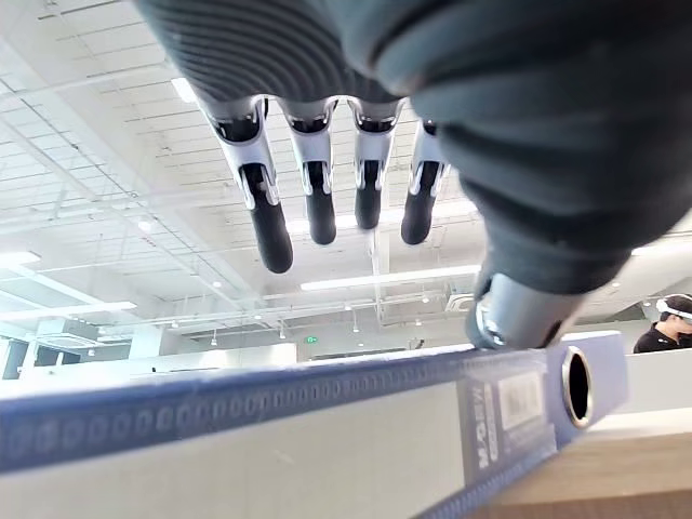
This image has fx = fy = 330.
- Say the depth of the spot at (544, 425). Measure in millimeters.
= 96
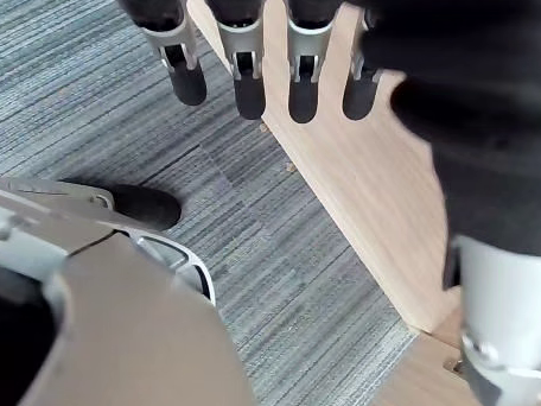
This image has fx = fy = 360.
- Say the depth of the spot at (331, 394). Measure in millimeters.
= 661
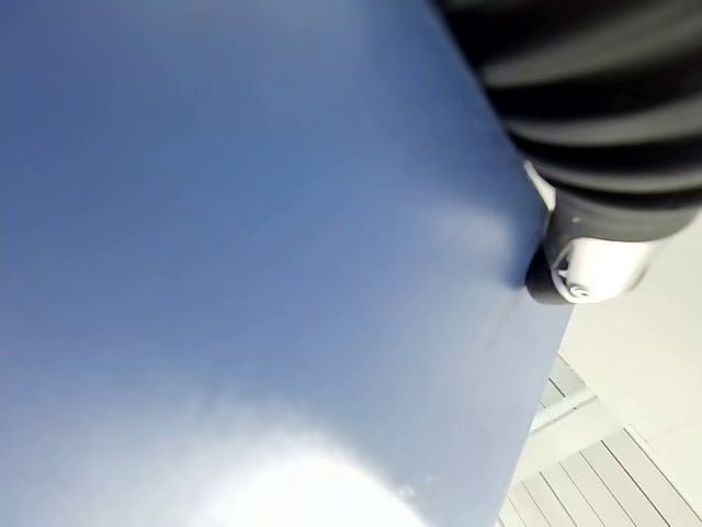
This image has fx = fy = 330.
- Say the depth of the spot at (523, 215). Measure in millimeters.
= 98
